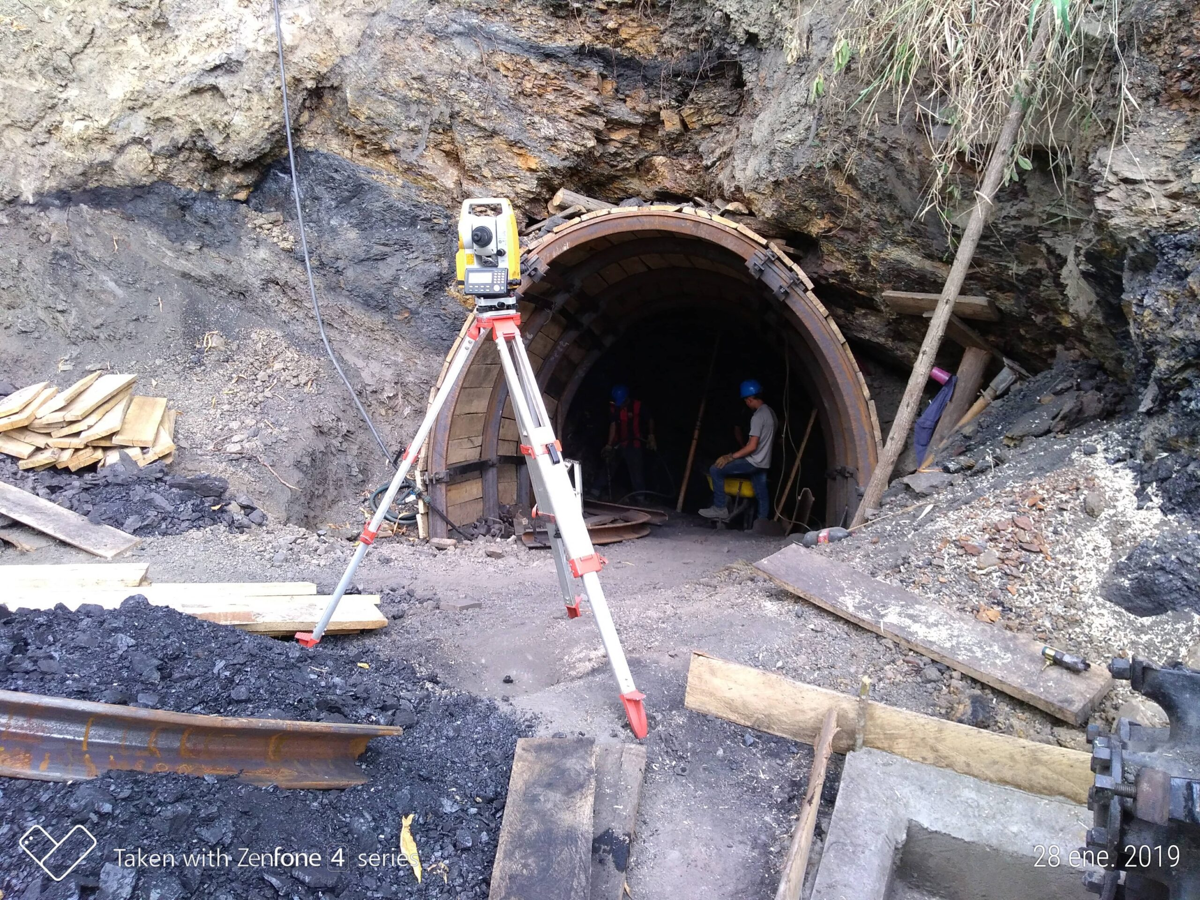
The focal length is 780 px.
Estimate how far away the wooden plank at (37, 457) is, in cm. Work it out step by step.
Endpoints: (17, 465), (60, 452)
Actual size ≈ 28.9 cm
Apparent size = √((60 - 17)² + (465 - 452)²) = 45 px
Depth = focal length × actual size / apparent size = 780 × 28.9 / 45 = 500.9 cm
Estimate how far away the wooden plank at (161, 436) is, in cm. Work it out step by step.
Endpoints: (176, 411), (140, 466)
Actual size ≈ 46.3 cm
Apparent size = √((176 - 140)² + (466 - 411)²) = 66 px
Depth = focal length × actual size / apparent size = 780 × 46.3 / 66 = 547.2 cm
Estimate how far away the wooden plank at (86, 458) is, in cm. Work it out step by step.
Endpoints: (66, 465), (102, 449)
Actual size ≈ 26.3 cm
Apparent size = √((102 - 66)² + (465 - 449)²) = 39 px
Depth = focal length × actual size / apparent size = 780 × 26.3 / 39 = 526.0 cm
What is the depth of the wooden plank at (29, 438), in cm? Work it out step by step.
Endpoints: (0, 433), (52, 437)
Actual size ≈ 34.3 cm
Apparent size = √((52 - 0)² + (437 - 433)²) = 52 px
Depth = focal length × actual size / apparent size = 780 × 34.3 / 52 = 514.5 cm
